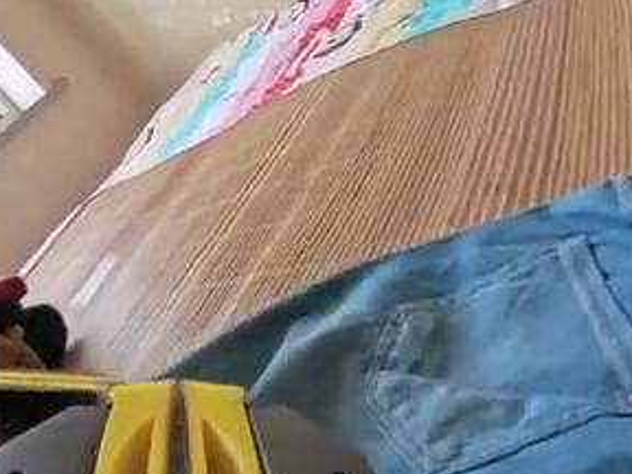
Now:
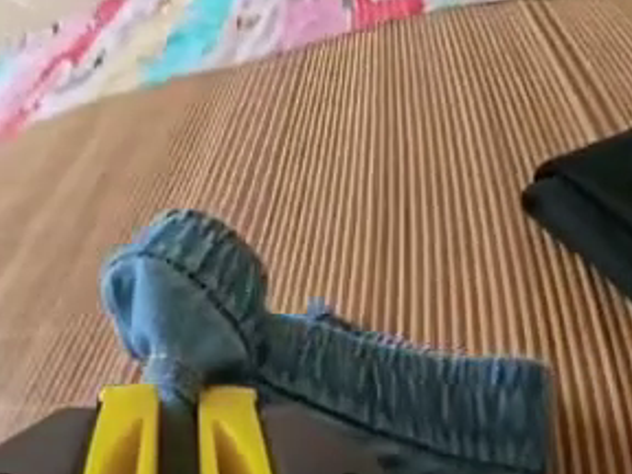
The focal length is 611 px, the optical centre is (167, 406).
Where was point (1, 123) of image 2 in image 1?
[264, 92]
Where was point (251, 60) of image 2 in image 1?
[514, 5]
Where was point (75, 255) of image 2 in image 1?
[357, 195]
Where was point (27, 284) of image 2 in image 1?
[310, 226]
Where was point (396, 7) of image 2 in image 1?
out of view
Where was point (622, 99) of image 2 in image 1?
out of view
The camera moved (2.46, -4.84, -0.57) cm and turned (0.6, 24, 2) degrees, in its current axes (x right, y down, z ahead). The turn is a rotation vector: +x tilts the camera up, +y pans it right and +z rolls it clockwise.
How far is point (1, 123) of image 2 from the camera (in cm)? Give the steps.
In image 1: (264, 92)
Lens distortion: too large to triangulate
Depth by eye ≈ 100.8 cm
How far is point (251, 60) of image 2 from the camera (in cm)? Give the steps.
In image 1: (514, 5)
Lens distortion: too large to triangulate
Depth by eye ≈ 71.4 cm
